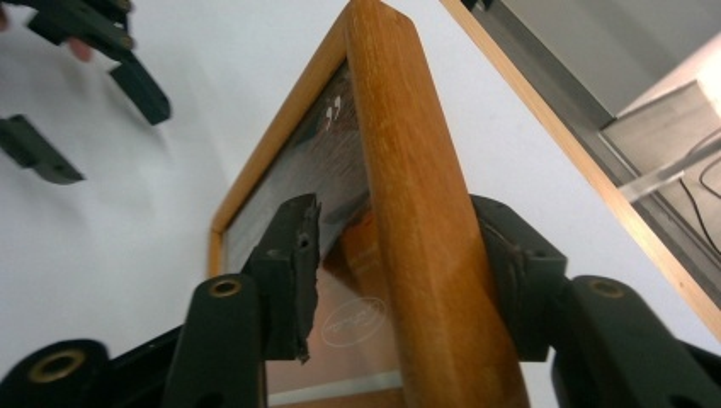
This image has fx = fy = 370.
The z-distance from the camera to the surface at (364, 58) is 95 mm.
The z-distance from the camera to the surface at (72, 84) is 252 mm.
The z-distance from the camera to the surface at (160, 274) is 213 mm.
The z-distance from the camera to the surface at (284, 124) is 162 mm.
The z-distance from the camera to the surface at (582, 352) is 61 mm.
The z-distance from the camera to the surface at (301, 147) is 148 mm.
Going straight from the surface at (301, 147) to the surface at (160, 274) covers 129 mm.
